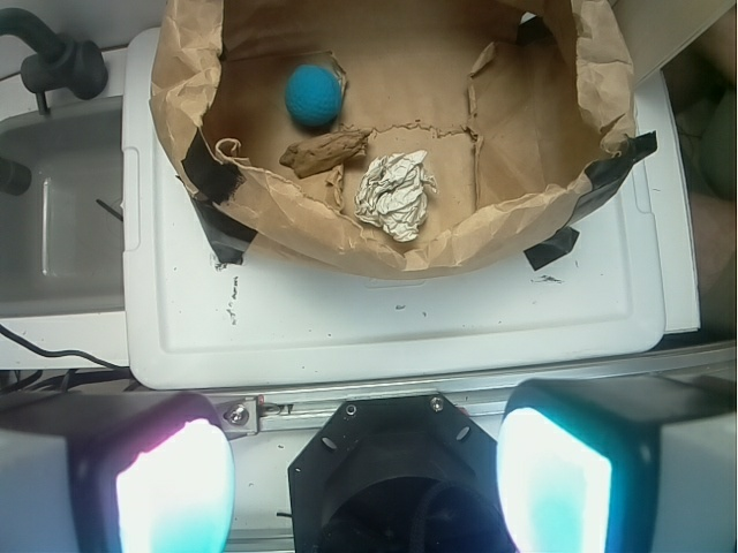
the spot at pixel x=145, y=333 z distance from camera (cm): 29
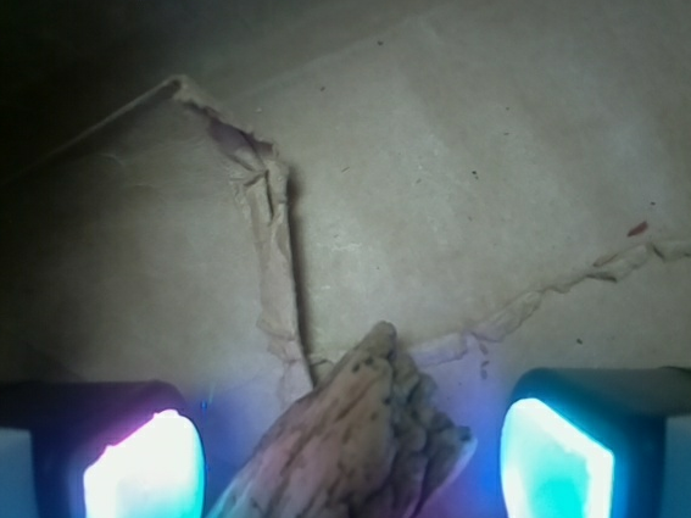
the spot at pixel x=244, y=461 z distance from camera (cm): 7
